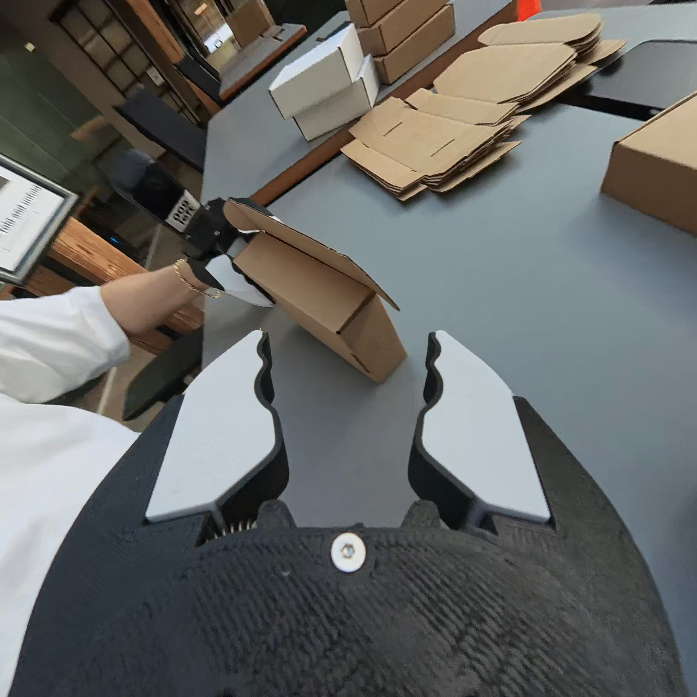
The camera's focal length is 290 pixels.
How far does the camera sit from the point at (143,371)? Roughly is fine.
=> 55 cm
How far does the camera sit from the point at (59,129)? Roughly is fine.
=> 312 cm
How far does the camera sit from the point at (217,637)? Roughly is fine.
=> 4 cm
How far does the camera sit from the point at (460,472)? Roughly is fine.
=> 7 cm
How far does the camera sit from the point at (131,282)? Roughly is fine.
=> 41 cm
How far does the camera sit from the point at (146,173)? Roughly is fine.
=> 26 cm
